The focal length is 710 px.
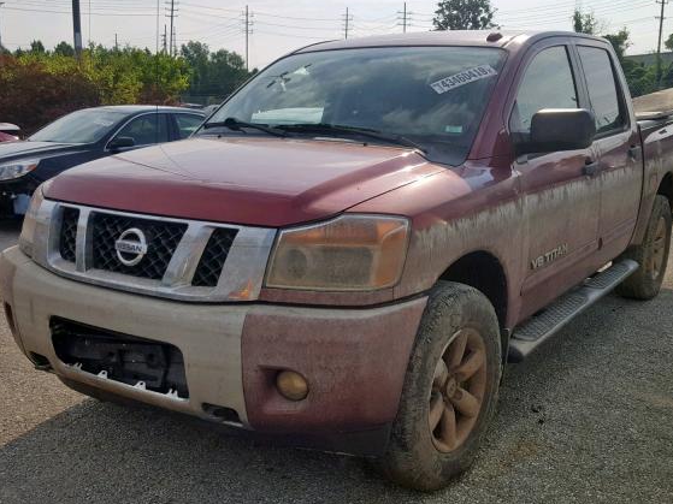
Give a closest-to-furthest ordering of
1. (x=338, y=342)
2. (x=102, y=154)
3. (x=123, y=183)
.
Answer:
(x=338, y=342) → (x=123, y=183) → (x=102, y=154)

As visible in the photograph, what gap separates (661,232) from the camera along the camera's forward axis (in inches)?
222

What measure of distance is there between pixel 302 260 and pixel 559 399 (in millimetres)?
2020

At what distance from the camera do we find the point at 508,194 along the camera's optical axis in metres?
3.06

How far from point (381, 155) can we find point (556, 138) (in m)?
0.83

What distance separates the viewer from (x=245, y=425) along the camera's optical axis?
239 centimetres

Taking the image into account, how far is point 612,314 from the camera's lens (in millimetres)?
5265

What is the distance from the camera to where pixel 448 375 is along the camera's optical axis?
109 inches

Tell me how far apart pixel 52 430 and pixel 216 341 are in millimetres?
1466

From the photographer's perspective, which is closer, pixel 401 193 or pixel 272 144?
pixel 401 193

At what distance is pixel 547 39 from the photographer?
382cm

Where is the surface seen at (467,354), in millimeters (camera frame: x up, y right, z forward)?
(-413, 531, 2890)

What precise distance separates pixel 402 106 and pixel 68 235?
62.4 inches

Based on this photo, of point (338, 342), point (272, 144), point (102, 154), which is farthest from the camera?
point (102, 154)

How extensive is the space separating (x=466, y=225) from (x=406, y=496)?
106 cm

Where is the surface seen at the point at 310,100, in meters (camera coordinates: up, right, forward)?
(0.78, -0.14, 3.67)

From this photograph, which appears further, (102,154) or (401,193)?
(102,154)

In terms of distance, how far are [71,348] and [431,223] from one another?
1.45 metres

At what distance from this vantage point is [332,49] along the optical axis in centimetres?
409

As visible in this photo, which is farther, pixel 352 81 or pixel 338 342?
pixel 352 81

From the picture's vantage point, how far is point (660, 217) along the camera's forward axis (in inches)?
217

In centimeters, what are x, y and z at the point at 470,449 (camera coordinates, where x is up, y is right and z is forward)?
(-80, 54, 290)

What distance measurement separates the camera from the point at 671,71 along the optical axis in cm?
4245
